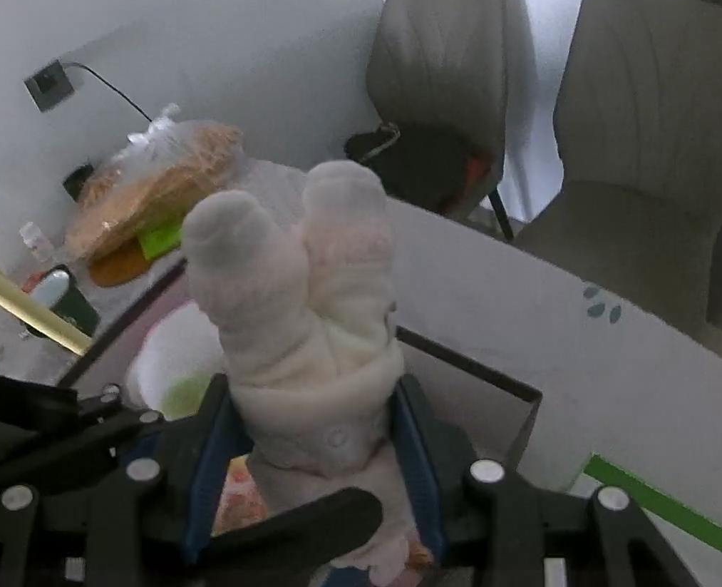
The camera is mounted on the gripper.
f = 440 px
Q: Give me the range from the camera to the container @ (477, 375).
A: About 0.251 m.
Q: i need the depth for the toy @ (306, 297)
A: About 0.105 m.
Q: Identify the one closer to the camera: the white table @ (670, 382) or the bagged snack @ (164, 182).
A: The white table.
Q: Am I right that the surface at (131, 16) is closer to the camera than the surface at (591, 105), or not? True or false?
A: True.
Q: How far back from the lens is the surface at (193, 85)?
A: About 0.849 m.
